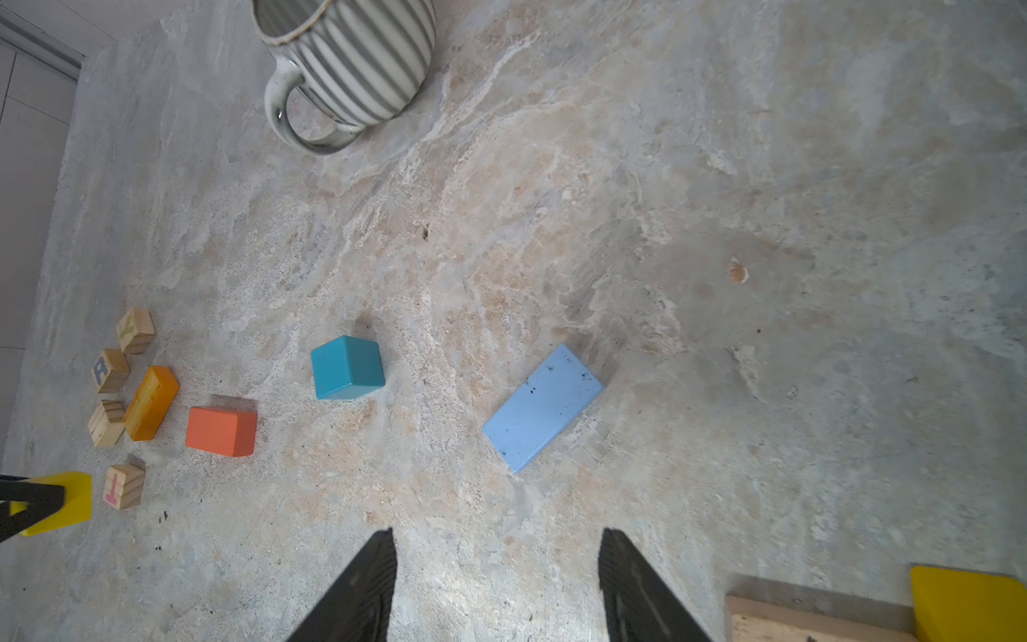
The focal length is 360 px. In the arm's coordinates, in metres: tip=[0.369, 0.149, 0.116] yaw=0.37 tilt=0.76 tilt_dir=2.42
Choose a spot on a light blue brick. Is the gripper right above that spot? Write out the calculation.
Light blue brick: pixel (561, 389)
Going straight down, the gripper lands at: (570, 486)
Error right in the picture ≈ 0.002 m
Error up in the picture ≈ 0.046 m
Picture right, in the arm's axes = (cos(yaw), sin(yaw)) = (cos(0.37), sin(0.37)) = (0.932, 0.362)
Picture up, in the arm's axes = (-sin(yaw), cos(yaw)) = (-0.362, 0.932)
Move = error right * picture right + error up * picture up = 0.002 * (0.932, 0.362) + 0.046 * (-0.362, 0.932) = (-0.015, 0.044) m
Target = tip + move = (0.369, 0.149) + (-0.015, 0.044) = (0.354, 0.193) m
Distance to move = sqrt((-0.015)^2 + 0.044^2) = 0.046 m
Lined up (within 0.02 m)? 0.046 >= 0.02, so no
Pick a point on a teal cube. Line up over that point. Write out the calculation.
Teal cube: pixel (347, 359)
Going straight down, the gripper lands at: (570, 486)
Error right in the picture ≈ -0.122 m
Error up in the picture ≈ 0.065 m
Picture right, in the arm's axes = (cos(yaw), sin(yaw)) = (cos(0.37), sin(0.37)) = (0.932, 0.362)
Picture up, in the arm's axes = (-sin(yaw), cos(yaw)) = (-0.362, 0.932)
Move = error right * picture right + error up * picture up = -0.122 * (0.932, 0.362) + 0.065 * (-0.362, 0.932) = (-0.137, 0.016) m
Target = tip + move = (0.369, 0.149) + (-0.137, 0.016) = (0.232, 0.165) m
Distance to move = sqrt((-0.137)^2 + 0.016^2) = 0.138 m
Already lined up (within 0.02 m)? 0.138 >= 0.02, so no
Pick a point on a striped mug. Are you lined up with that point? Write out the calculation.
Striped mug: pixel (351, 50)
Going straight down, the gripper lands at: (570, 486)
Error right in the picture ≈ -0.096 m
Error up in the picture ≈ 0.218 m
Picture right, in the arm's axes = (cos(yaw), sin(yaw)) = (cos(0.37), sin(0.37)) = (0.932, 0.362)
Picture up, in the arm's axes = (-sin(yaw), cos(yaw)) = (-0.362, 0.932)
Move = error right * picture right + error up * picture up = -0.096 * (0.932, 0.362) + 0.218 * (-0.362, 0.932) = (-0.168, 0.168) m
Target = tip + move = (0.369, 0.149) + (-0.168, 0.168) = (0.201, 0.317) m
Distance to move = sqrt((-0.168)^2 + 0.168^2) = 0.238 m
Lined up (within 0.02 m)? 0.238 >= 0.02, so no
